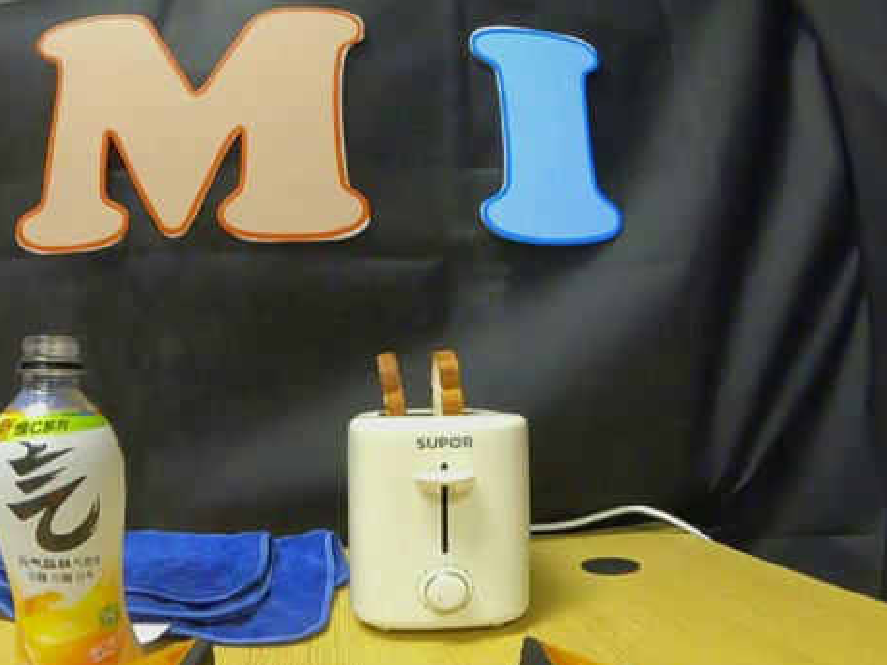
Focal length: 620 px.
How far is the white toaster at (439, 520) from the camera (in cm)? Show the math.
Real span ≈ 12.6 cm
Edge pixels: (348, 520), (530, 520)
Apparent span = 530 - 348 = 182 px
Distance = focal length * real span / apparent span = 620 * 12.6 / 182 = 42.9 cm
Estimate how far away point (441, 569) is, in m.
0.404
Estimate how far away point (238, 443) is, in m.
0.698
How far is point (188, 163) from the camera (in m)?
0.628
